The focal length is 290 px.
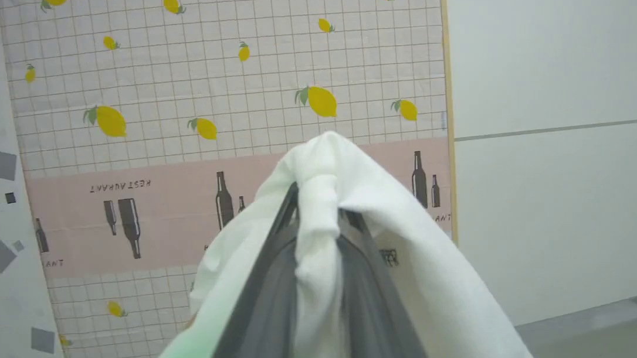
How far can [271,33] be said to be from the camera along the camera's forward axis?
0.767 meters

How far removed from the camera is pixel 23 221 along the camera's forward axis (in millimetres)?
744

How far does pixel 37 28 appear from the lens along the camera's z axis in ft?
2.222

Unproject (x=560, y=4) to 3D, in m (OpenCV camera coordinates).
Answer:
(0.914, -0.657, 1.041)

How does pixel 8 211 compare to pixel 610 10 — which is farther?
pixel 610 10

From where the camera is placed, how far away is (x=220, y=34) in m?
0.749

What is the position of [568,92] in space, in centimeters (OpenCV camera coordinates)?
(97.1, -33.8, 110.1)

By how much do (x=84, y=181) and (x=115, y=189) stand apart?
3.31 inches

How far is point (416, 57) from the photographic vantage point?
0.833m

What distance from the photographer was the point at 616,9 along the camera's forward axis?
1078 mm

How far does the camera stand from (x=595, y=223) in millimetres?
1198

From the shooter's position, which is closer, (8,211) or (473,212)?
(8,211)

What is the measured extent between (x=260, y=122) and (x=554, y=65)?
113.7 centimetres

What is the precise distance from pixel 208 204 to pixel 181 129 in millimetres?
226

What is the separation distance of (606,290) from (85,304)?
2.018 meters

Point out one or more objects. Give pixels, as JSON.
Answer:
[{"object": "garment", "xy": [328, 167]}]

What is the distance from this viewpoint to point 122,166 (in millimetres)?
764
